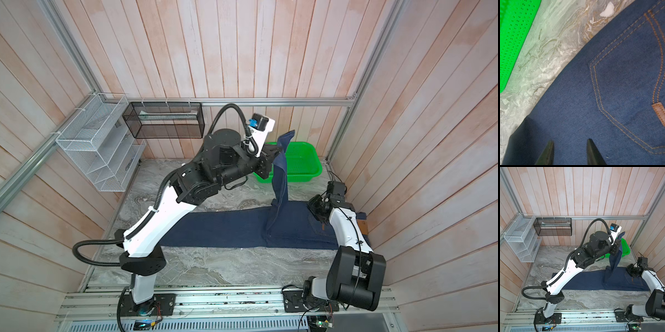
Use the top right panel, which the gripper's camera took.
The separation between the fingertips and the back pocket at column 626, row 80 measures 109 millimetres.
